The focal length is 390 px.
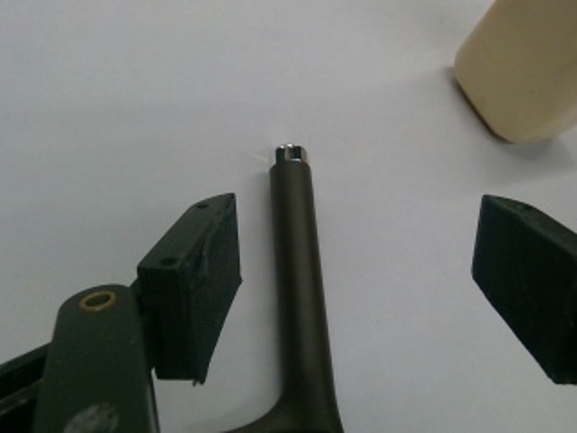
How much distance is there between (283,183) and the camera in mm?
177

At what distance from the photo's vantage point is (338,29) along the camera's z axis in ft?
0.874

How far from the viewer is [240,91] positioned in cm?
21.3

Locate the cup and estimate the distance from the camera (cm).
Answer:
(568, 62), 19.9 cm

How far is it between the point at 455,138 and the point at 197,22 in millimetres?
174

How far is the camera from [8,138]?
0.164m

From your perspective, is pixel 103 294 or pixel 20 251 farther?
pixel 20 251

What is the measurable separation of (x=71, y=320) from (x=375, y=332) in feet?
0.427

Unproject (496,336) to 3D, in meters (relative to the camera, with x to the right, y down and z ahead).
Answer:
(0.102, 0.059, 0.184)

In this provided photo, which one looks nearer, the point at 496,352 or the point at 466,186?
the point at 496,352

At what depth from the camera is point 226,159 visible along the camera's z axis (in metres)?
0.190

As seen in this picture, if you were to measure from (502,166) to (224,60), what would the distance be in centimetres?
18.7

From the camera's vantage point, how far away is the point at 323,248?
18.1 centimetres

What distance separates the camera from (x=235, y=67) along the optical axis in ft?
0.723

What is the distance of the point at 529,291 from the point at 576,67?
0.603 ft

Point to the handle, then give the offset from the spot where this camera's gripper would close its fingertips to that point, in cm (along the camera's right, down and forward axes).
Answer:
(296, 262), offset (-1.5, 1.3, 5.0)

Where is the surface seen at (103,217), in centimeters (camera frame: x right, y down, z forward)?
(-7.3, 0.0, 16.0)

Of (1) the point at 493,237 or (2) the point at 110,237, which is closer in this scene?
(1) the point at 493,237

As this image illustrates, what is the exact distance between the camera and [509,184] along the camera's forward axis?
0.242m
